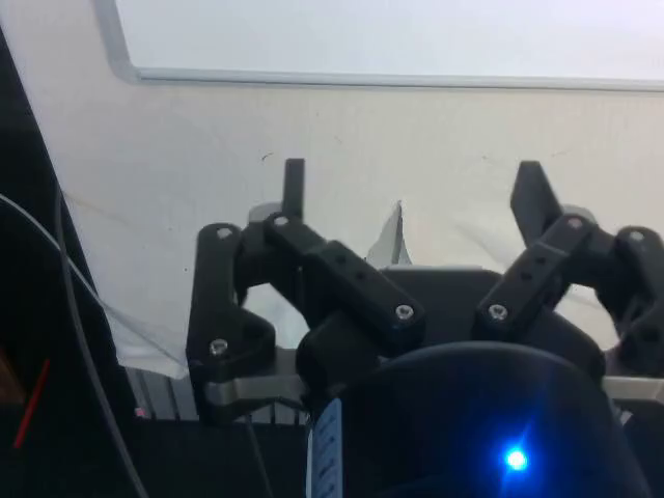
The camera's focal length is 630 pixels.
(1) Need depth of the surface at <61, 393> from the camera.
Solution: 1.100 meters
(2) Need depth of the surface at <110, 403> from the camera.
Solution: 1.046 meters
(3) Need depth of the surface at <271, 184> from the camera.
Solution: 0.676 meters
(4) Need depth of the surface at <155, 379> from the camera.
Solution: 0.984 meters
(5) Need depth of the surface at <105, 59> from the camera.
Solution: 0.570 meters
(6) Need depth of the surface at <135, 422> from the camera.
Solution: 1.106 meters
